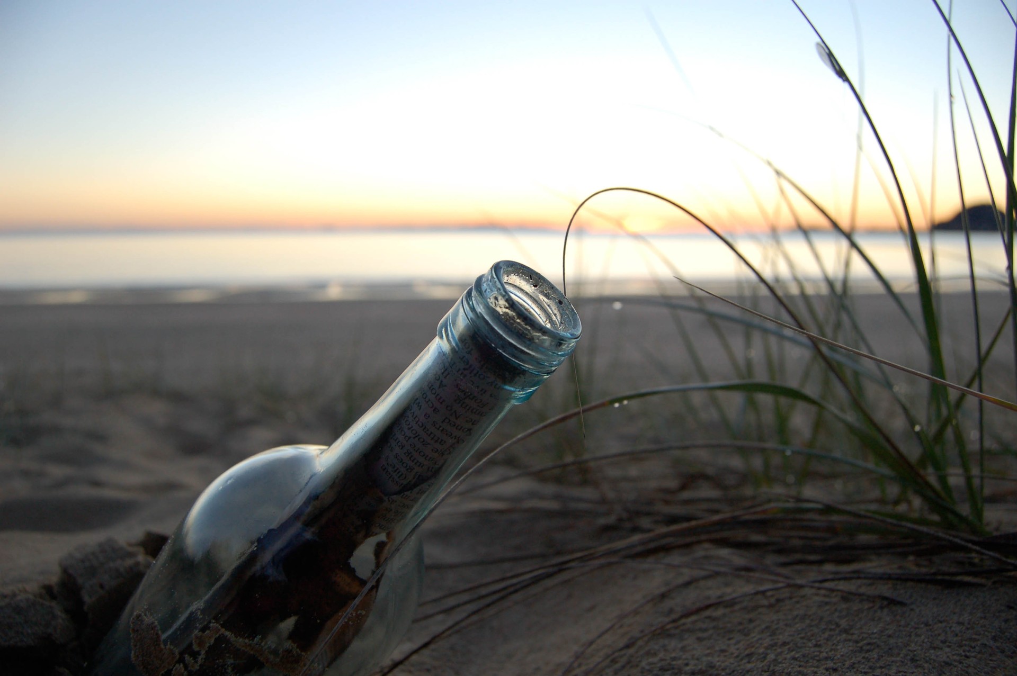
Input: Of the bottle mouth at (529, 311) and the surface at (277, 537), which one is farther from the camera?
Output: The surface at (277, 537) sits farther back.
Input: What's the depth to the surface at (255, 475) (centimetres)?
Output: 24.5 cm, roughly.
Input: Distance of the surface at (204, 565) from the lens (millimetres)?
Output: I'd say 231 mm.
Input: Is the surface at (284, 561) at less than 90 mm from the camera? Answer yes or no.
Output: no
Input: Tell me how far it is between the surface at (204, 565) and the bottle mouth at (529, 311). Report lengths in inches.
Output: About 4.6 in.
